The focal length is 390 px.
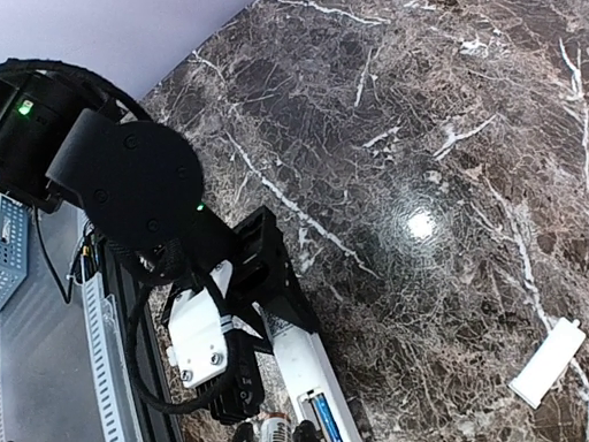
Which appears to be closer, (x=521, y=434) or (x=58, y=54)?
(x=521, y=434)

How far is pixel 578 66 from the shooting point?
28.5cm

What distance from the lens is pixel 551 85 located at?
0.965ft

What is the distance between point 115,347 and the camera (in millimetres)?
432

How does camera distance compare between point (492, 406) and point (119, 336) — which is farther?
point (119, 336)

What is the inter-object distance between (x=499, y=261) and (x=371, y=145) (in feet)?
0.539

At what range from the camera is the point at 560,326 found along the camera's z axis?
226mm

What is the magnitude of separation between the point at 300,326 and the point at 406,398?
0.317 feet

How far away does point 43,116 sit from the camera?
191 millimetres

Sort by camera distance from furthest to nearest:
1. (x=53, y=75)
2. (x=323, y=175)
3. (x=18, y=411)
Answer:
(x=18, y=411), (x=323, y=175), (x=53, y=75)

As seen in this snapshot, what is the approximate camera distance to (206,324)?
214mm

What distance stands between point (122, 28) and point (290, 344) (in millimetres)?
600

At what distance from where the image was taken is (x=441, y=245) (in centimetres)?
29.6

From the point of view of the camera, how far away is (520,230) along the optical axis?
26.7 centimetres

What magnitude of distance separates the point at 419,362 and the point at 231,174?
11.49 inches

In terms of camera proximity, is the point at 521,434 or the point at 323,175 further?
the point at 323,175

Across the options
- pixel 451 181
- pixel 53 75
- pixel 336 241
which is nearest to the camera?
pixel 53 75

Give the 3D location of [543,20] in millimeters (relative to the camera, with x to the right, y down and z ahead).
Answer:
(262, -211, 321)

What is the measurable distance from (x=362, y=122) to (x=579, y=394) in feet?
1.010

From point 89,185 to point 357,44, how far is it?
38.4 centimetres

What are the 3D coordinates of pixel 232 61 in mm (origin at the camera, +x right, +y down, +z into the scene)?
(-90, -240, 555)

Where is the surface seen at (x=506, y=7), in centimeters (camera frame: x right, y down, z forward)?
(23.6, -23.6, 35.0)

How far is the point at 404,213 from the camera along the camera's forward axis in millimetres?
324
